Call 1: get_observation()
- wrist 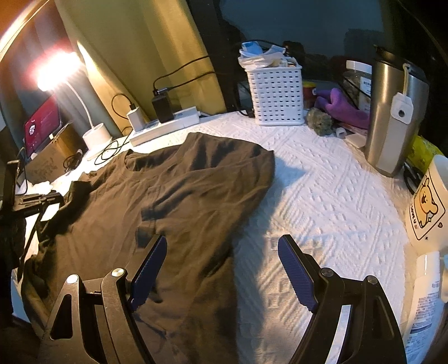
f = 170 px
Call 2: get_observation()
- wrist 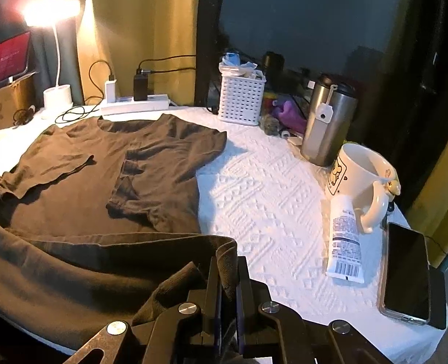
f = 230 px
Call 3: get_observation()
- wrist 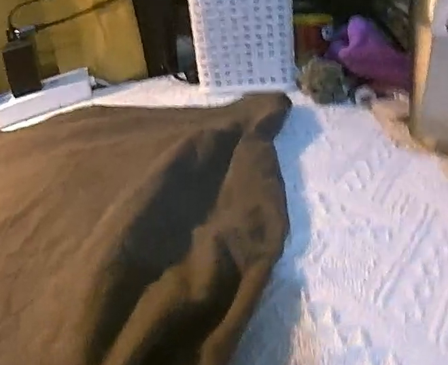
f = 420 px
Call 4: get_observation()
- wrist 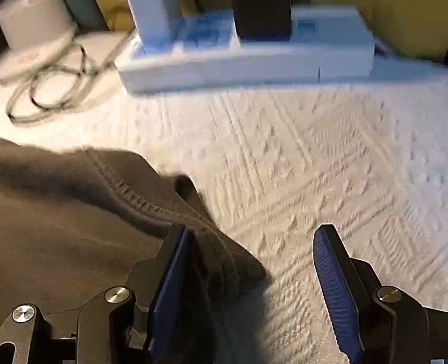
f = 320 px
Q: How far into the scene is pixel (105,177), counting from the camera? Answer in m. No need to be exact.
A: I'd say 0.15 meters.
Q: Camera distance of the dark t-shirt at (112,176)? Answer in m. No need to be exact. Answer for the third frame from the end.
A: 0.31 meters.
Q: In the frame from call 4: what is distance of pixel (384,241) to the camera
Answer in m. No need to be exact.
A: Depth: 0.13 meters.
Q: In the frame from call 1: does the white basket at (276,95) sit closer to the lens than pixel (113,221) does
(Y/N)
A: N
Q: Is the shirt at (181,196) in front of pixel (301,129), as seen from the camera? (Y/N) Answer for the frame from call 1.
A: Y
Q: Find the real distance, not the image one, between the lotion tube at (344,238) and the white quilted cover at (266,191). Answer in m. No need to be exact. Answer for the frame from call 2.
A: Estimated: 0.13 meters.
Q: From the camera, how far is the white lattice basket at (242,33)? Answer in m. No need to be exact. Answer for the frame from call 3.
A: It's 0.39 meters away.
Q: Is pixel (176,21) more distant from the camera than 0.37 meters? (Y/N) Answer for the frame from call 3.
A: Y
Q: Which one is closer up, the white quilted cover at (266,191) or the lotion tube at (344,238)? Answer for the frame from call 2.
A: Looks like the lotion tube.
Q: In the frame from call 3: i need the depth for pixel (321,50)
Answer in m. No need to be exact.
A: Estimated at 0.47 meters.
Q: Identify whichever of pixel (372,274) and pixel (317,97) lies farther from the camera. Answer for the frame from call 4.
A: Pixel (317,97) is further away.
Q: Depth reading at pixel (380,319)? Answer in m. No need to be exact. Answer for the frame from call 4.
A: 0.07 meters or so.
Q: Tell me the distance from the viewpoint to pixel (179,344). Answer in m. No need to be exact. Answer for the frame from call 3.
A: Close to 0.15 meters.
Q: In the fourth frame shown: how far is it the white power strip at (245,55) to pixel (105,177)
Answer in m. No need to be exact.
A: Estimated: 0.12 meters.
